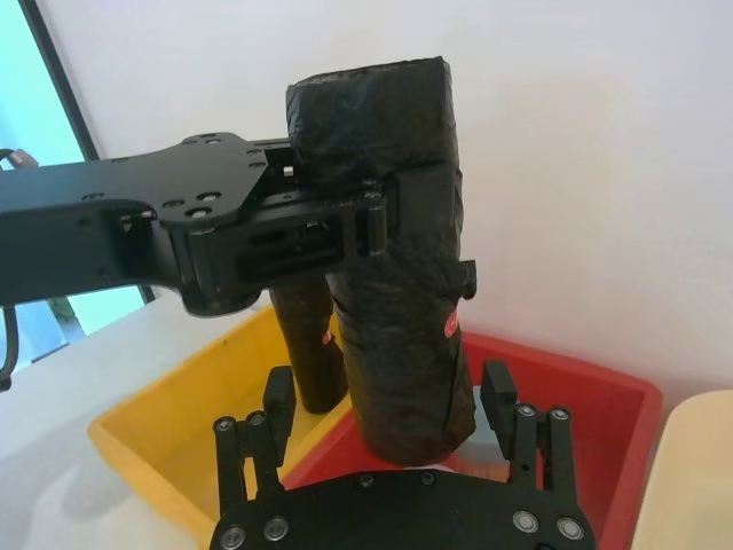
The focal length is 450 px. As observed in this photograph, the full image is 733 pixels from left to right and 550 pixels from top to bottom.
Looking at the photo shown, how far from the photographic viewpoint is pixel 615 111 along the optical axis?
0.899ft

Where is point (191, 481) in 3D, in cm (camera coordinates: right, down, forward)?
(-14.8, 17.3, 37.3)

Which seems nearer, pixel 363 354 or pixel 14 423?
pixel 363 354

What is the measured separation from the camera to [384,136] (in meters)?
0.14

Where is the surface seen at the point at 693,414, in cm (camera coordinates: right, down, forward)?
(20.9, 9.0, 28.7)

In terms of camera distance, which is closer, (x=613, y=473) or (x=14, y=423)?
(x=613, y=473)

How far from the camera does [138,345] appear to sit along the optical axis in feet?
1.82

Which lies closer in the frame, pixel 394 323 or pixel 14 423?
pixel 394 323

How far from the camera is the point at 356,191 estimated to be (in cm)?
14.1

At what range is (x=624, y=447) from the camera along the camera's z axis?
0.32 metres

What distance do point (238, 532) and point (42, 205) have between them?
0.11 m

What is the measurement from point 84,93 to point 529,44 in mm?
675

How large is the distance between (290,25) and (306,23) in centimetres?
1.9

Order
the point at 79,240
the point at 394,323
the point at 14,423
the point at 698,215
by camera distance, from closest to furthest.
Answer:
the point at 79,240 < the point at 394,323 < the point at 698,215 < the point at 14,423

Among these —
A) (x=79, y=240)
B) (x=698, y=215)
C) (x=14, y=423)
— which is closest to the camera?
(x=79, y=240)

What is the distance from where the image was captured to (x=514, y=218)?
348 mm

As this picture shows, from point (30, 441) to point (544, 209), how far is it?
0.52 metres

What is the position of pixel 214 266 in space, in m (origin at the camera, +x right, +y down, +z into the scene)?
(-0.042, -0.002, 0.123)

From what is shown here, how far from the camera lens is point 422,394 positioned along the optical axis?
18.1cm

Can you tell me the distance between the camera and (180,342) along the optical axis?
1.807 feet

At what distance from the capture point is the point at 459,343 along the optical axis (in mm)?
183

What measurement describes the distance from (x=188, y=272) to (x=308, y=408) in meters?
0.32

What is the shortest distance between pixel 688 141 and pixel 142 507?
469 millimetres
